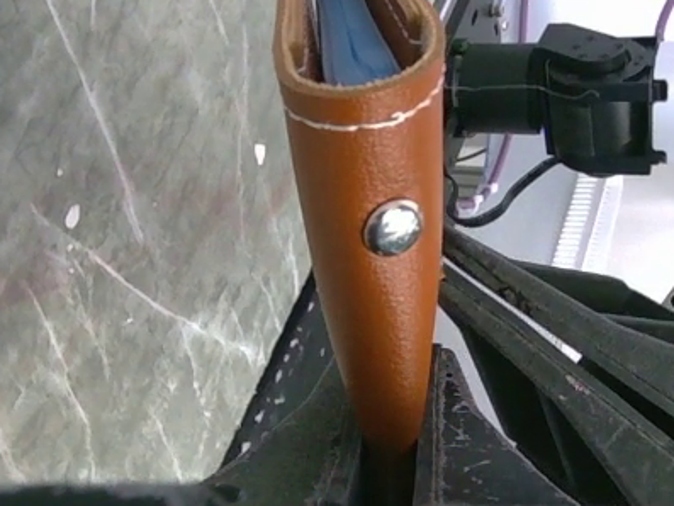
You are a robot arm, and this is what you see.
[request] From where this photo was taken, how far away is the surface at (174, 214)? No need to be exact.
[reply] 30 cm
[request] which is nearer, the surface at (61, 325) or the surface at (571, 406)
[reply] The surface at (571, 406)
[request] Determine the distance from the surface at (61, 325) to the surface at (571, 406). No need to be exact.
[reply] 18 cm
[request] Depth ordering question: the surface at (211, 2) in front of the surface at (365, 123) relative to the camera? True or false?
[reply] False
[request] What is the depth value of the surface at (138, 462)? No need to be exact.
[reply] 30 cm
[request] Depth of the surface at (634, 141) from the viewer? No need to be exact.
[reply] 43 cm
